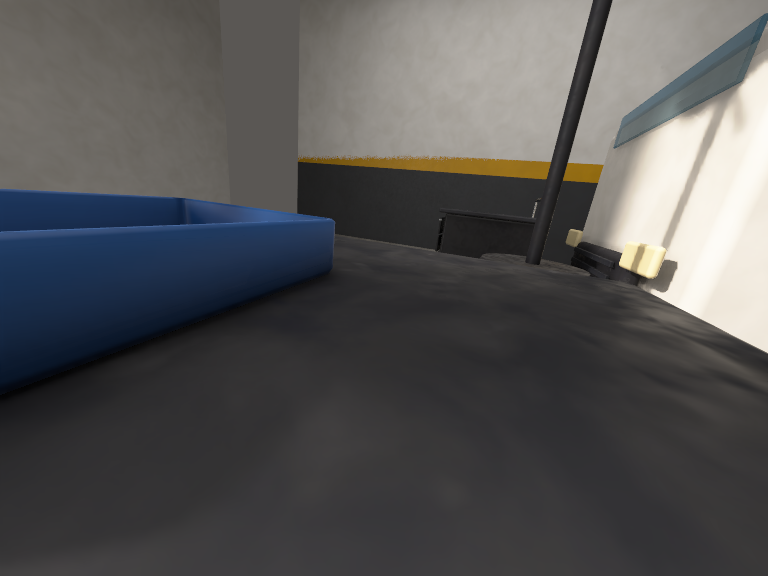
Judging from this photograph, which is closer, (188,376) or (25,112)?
(188,376)

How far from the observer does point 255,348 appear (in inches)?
3.01

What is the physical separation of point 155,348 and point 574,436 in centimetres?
10.0

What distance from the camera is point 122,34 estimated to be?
17.385ft

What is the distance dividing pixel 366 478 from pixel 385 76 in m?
6.450

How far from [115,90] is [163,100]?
2.904 ft

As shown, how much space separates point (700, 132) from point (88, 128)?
8168 millimetres

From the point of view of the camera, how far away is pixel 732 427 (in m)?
0.066

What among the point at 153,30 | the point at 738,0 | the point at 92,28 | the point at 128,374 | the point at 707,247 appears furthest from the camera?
the point at 153,30

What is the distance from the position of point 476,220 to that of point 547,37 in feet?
15.054

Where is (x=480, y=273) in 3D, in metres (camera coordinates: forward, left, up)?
(0.200, -0.069, 0.010)

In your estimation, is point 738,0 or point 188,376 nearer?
point 188,376

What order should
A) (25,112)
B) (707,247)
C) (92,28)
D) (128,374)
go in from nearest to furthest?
(128,374)
(707,247)
(25,112)
(92,28)

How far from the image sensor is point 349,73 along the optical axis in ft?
17.607

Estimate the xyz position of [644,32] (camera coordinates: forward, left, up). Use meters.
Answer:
(3.863, -3.601, 3.532)

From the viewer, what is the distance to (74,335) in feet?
0.190

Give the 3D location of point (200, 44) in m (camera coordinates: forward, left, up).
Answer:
(6.592, 4.329, 5.744)

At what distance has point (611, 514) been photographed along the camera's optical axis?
0.140 feet

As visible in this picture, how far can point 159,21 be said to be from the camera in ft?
18.974

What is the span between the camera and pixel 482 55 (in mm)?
4567

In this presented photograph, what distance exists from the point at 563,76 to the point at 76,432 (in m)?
6.028

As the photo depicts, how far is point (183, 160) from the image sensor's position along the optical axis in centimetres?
675.3

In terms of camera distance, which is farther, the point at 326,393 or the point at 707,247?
the point at 707,247
